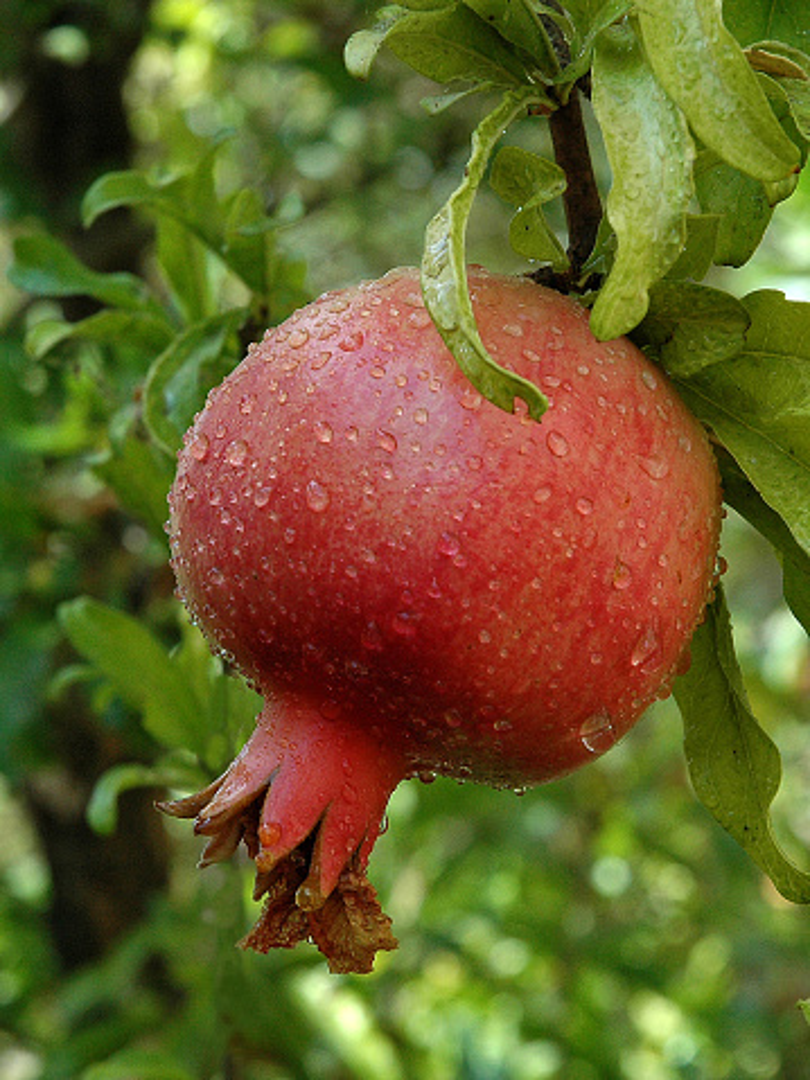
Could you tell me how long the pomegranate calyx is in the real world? 4.3 cm
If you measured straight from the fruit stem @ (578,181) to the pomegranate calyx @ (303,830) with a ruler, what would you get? 11.6 cm
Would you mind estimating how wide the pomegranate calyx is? 2.9 cm
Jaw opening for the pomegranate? 8.0 cm
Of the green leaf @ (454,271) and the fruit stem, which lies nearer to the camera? the green leaf
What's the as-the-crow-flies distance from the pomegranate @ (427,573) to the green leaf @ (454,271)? 4.3 cm
